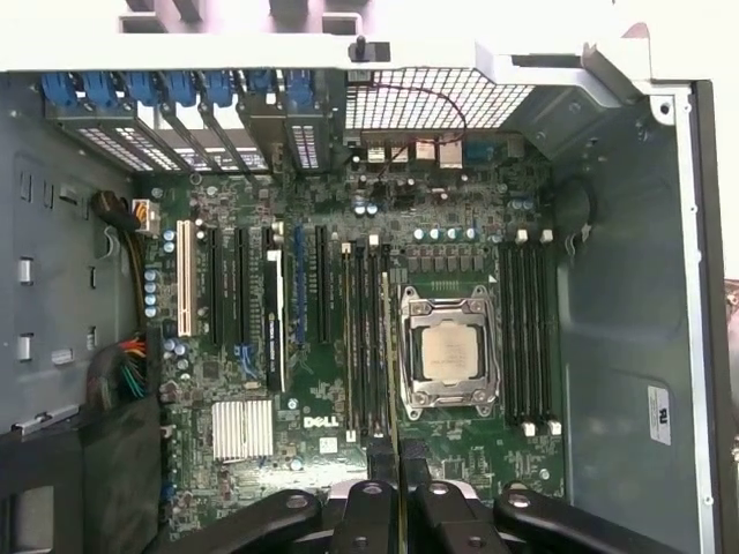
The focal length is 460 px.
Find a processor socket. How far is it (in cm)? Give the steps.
Position in the image: (447, 337)
Edge pixels: (448, 299), (450, 407)
Size in pixels = √((450 − 448)² + (407 − 299)²) = 108 px
Real size ≈ 8.3 cm
Distance from the camera = focal length × real size ÷ size in pixels = 460 × 8.3 ÷ 108 = 35.4 cm
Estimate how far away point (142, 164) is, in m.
0.326
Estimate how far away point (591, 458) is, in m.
0.328
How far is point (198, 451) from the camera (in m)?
0.344
